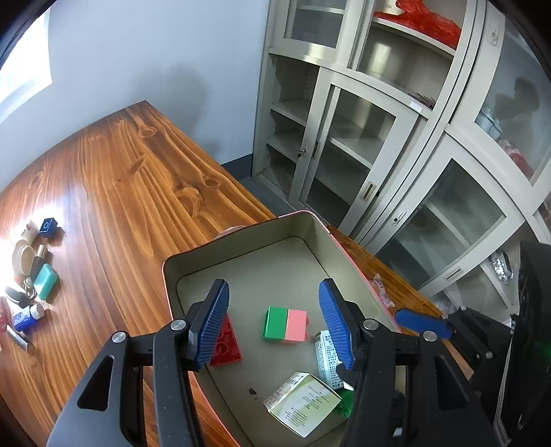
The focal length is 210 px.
Let me know how far beyond the spot at (194, 96) the spot at (346, 225) sits along the viewing direction. Tell me briefly.
=> The gap is 10.2 in.
Which is closest to the camera between the spot at (318, 380) and the spot at (164, 259)? Tell me briefly.
=> The spot at (318, 380), by the look of it.
Is the spot at (286, 369) at less than 10 in from the camera? Yes or no?
=> Yes
How far does the spot at (207, 262) lie from the point of view of this shot? Tell me briefly.
=> Around 9.1 in.
Say whether the spot at (96, 290) is located less than 3 in from the camera that shot this. Yes or no?
=> No
distance from the spot at (286, 369) to the spot at (194, 96)? Tell me briefly.
=> That's roughly 39.5 in.
